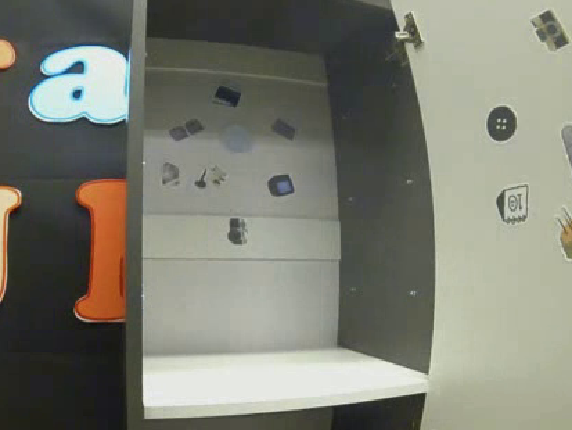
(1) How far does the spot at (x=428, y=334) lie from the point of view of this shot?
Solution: Roughly 52.2 cm from the viewpoint.
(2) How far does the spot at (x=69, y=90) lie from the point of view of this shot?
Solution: Roughly 86.4 cm from the viewpoint.
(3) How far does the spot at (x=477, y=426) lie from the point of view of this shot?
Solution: Roughly 38.8 cm from the viewpoint.
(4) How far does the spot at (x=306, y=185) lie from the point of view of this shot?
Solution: Roughly 80.0 cm from the viewpoint.
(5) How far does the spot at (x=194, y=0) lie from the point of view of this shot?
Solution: Roughly 60.8 cm from the viewpoint.
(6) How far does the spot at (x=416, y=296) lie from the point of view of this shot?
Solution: Roughly 56.6 cm from the viewpoint.
